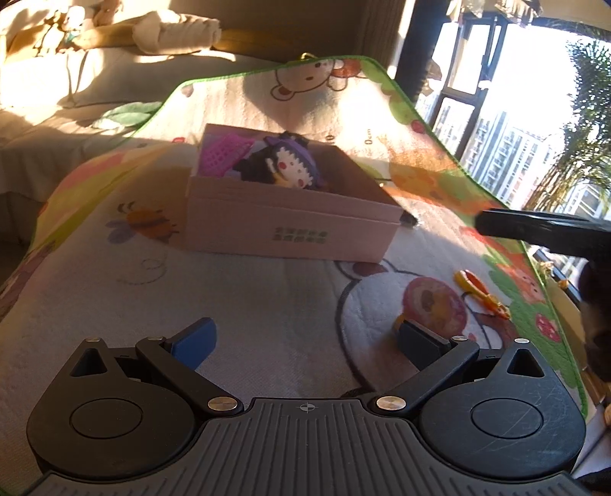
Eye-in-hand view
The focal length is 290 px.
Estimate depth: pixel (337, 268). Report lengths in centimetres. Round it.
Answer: Maybe 27 centimeters.
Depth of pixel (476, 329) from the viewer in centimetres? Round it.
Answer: About 25 centimeters.
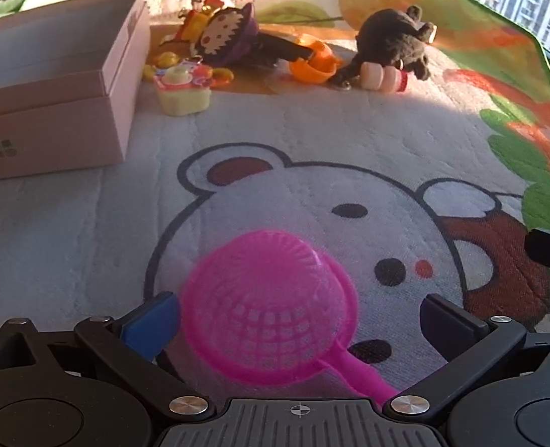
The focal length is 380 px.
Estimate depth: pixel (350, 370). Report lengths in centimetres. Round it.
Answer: Maybe 15 centimeters.
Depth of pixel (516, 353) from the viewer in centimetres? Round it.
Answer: About 8 centimeters.
